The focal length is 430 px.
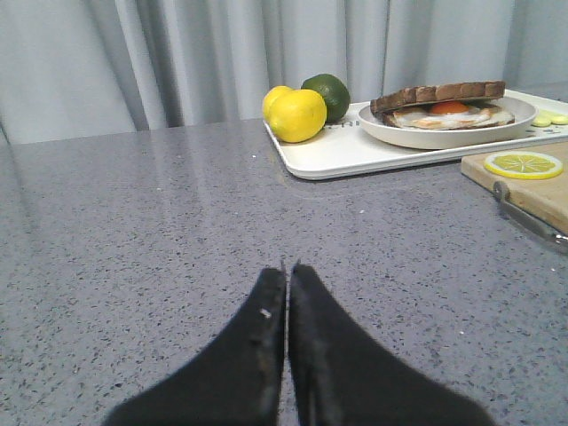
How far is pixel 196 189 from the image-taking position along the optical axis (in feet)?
1.43

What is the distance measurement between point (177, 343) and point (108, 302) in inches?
2.63

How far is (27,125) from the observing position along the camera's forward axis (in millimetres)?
669

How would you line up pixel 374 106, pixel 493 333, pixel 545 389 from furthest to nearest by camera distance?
pixel 374 106 → pixel 493 333 → pixel 545 389

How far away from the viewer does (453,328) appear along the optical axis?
8.76 inches

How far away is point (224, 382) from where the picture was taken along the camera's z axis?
0.07 metres

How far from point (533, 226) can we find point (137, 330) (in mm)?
266

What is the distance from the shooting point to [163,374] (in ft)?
0.69

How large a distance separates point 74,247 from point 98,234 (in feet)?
0.07

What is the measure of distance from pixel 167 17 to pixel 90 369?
1.833 ft

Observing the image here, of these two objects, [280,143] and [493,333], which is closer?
[493,333]

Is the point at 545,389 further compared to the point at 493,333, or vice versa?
the point at 493,333

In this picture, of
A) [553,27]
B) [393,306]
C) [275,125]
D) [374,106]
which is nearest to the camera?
[393,306]

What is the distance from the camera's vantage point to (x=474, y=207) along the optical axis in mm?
344

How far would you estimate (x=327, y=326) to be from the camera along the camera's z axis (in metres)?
0.09

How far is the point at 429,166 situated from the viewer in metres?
0.44

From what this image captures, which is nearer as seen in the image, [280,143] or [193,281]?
[193,281]

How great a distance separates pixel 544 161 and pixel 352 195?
6.32 inches

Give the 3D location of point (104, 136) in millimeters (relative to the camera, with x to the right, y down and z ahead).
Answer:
(-282, -89, 685)

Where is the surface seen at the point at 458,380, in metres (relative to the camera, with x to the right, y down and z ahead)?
(0.076, 0.082, 0.193)

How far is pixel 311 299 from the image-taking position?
0.322ft

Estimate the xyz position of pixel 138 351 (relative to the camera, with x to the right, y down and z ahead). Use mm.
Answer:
(-76, 83, 229)

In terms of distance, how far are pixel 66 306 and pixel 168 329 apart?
0.254ft
